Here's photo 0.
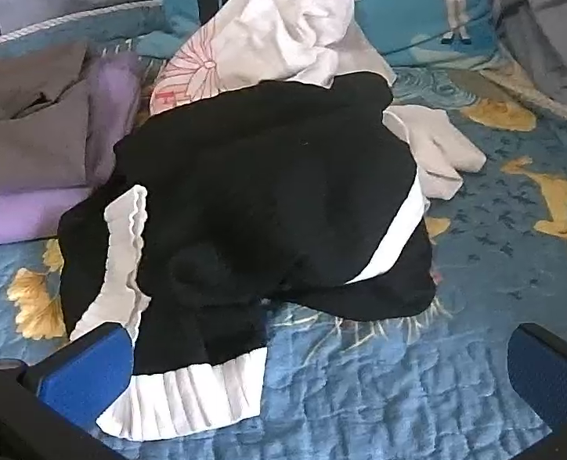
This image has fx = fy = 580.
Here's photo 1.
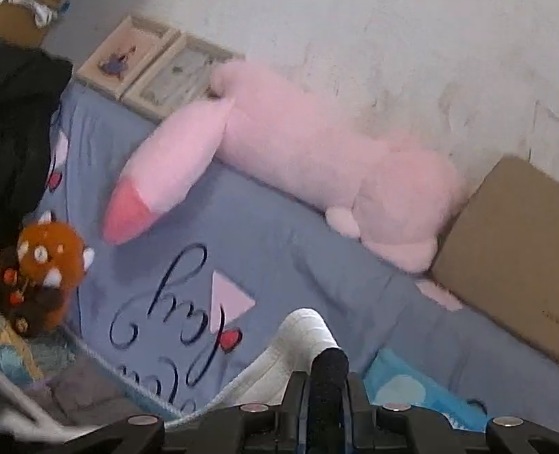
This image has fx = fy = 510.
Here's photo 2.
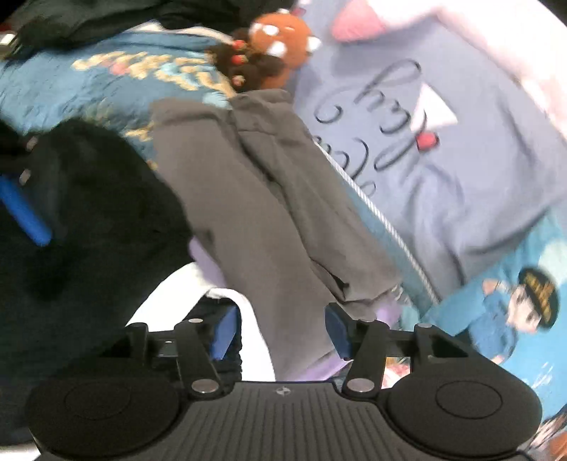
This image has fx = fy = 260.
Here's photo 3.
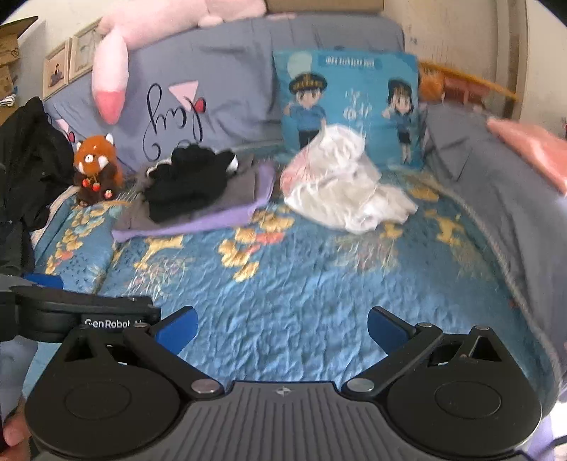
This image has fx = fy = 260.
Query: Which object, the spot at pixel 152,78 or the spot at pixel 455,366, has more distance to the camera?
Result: The spot at pixel 152,78
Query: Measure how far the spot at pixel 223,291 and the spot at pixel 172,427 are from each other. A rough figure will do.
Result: Approximately 36 cm
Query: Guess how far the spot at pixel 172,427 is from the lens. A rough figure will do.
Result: Approximately 4 cm
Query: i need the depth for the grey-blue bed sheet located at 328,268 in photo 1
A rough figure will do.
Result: Approximately 91 cm
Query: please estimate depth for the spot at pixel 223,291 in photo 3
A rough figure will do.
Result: Approximately 40 cm
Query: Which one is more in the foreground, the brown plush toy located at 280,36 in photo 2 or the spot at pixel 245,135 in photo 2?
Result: The spot at pixel 245,135 in photo 2
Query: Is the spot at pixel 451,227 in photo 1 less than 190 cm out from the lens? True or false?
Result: True
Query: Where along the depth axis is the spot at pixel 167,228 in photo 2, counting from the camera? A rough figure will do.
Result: Approximately 18 cm
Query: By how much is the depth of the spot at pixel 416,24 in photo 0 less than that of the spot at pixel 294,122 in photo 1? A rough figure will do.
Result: 43 cm
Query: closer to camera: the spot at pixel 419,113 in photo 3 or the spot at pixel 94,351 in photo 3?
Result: The spot at pixel 94,351 in photo 3
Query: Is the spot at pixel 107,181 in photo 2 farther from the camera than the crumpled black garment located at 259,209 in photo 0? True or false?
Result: False
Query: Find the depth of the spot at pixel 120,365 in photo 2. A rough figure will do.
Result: Approximately 6 cm
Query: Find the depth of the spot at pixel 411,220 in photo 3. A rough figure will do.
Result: Approximately 48 cm
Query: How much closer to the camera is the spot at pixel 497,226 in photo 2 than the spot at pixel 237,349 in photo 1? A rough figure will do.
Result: 56 cm
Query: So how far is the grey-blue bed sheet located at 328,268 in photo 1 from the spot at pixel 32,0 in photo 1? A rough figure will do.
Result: Approximately 105 cm
